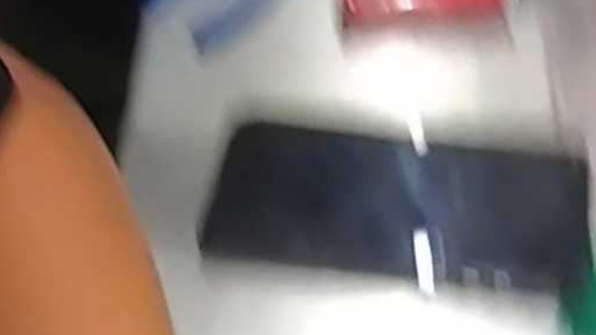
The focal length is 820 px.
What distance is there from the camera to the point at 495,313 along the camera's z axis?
335 millimetres

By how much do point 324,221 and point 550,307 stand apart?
4.01 inches

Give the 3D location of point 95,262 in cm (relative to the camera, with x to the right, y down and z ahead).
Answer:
(-7.5, 3.5, 30.6)

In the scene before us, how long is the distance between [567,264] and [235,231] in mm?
142

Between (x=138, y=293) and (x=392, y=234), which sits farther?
(x=392, y=234)

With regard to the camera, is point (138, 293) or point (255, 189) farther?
point (255, 189)

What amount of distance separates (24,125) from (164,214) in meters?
0.08

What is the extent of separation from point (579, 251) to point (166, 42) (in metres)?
0.23

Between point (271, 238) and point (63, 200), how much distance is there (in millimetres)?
93

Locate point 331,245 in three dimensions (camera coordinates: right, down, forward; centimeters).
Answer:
(1.5, 3.4, 35.8)

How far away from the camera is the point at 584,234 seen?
13.40 inches

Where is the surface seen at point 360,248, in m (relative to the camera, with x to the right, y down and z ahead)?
(0.027, 0.035, 0.355)

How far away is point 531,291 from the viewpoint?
0.33 metres

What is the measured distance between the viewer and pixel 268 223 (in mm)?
366

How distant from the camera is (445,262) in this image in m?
0.34

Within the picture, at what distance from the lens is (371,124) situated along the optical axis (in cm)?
38.4

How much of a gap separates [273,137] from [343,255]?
6.8cm

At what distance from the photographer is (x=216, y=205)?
371 millimetres

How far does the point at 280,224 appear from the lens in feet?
1.20

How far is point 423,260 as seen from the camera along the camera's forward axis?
347 mm
